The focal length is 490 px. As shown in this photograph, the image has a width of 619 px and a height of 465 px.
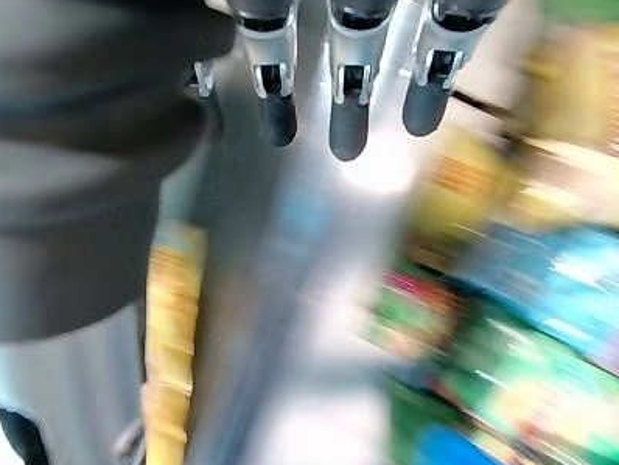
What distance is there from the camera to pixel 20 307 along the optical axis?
0.185 feet

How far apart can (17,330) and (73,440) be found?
22 millimetres

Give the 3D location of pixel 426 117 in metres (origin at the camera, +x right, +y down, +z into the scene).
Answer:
(0.043, -0.043, 0.190)

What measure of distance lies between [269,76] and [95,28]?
0.137 m

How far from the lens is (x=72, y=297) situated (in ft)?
0.193

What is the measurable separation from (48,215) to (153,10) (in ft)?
0.080

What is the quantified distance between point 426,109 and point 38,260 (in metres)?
0.157

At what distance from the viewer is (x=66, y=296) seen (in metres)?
0.058

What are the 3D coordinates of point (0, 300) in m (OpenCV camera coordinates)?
(-0.036, 0.008, 0.055)

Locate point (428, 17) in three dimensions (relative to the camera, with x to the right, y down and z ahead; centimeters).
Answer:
(3.2, -5.8, 14.0)

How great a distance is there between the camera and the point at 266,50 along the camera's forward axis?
0.162 metres

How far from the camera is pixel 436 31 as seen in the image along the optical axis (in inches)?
5.53

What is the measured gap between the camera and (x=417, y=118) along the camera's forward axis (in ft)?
0.629

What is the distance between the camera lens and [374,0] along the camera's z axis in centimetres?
12.2

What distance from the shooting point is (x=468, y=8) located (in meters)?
0.121

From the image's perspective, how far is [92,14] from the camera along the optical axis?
0.046m

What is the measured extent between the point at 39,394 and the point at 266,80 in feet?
0.461
